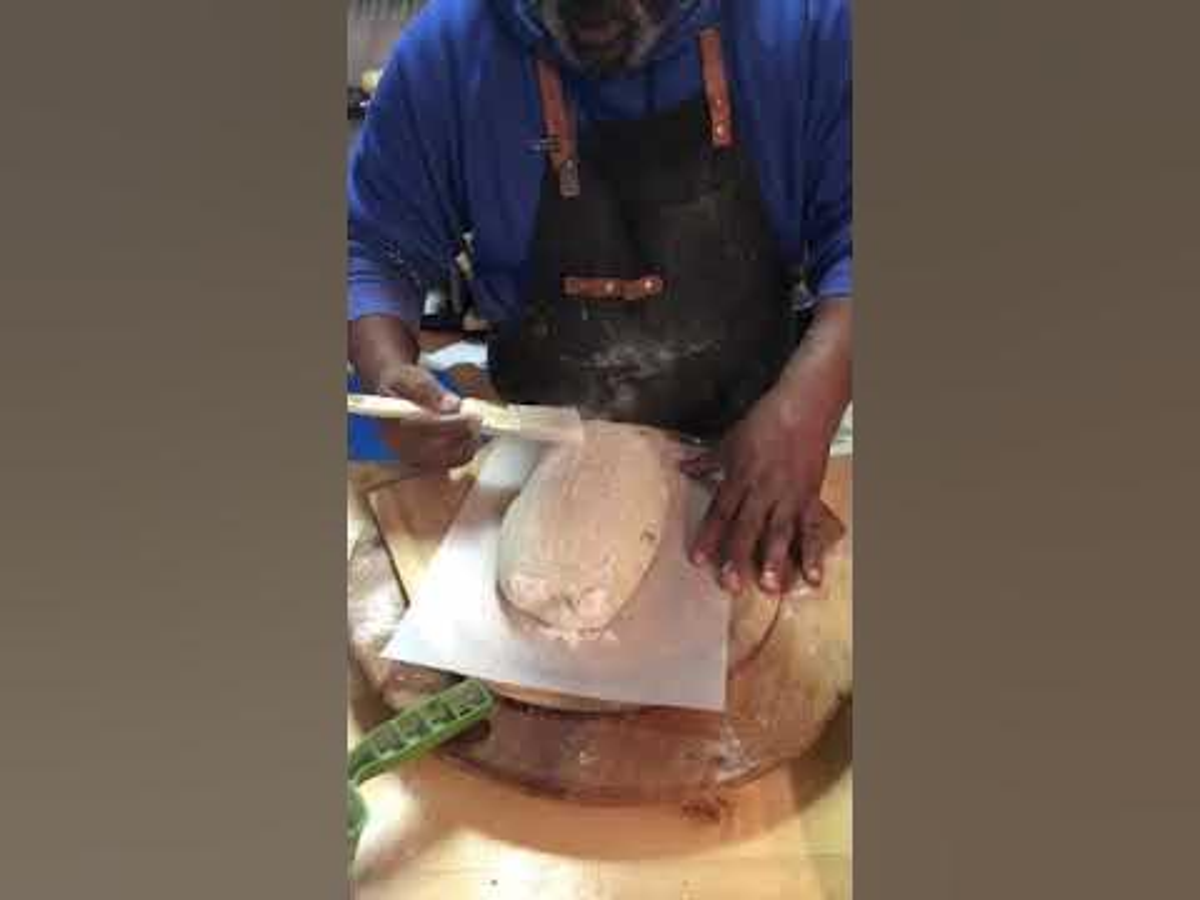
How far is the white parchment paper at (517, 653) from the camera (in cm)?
72.6
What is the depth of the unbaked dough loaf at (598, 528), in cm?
76.2
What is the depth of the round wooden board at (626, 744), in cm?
68.5
